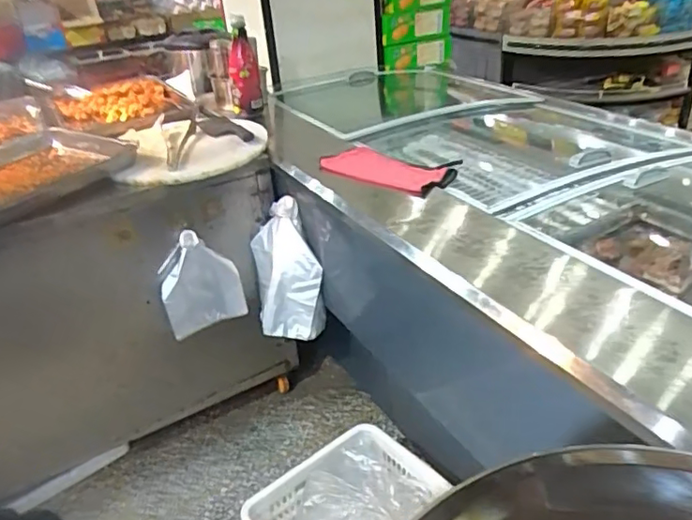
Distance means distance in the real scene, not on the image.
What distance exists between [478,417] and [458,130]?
44.62 inches

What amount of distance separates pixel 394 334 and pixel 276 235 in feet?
1.316

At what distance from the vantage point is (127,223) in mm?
1404

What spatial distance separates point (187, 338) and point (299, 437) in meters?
0.503

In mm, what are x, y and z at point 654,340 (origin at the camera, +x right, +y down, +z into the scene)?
(475, 123, 907)

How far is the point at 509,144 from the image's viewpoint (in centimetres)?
214.1

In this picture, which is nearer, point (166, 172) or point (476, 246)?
point (476, 246)

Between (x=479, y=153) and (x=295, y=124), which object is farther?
(x=479, y=153)

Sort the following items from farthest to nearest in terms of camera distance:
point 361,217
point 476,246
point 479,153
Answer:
point 479,153, point 361,217, point 476,246

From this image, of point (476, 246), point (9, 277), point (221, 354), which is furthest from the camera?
point (221, 354)

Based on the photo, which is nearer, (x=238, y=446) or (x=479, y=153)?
(x=238, y=446)

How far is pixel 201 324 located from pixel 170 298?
10.7cm

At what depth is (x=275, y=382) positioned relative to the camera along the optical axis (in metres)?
1.937

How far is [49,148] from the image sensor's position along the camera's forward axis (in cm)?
159.2

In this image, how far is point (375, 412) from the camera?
1.808m

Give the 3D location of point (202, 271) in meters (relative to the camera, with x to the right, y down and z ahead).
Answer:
(-0.361, 0.029, 1.480)

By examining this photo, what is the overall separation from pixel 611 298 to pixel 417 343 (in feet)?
2.096

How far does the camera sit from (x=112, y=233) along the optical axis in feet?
4.600

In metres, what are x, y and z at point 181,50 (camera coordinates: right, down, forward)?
(-0.655, -0.834, 2.346)

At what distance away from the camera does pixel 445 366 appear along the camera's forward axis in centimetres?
149.0

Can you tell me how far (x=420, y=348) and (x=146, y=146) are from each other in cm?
88.5

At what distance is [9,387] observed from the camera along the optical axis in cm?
145.7

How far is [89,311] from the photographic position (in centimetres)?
146.0
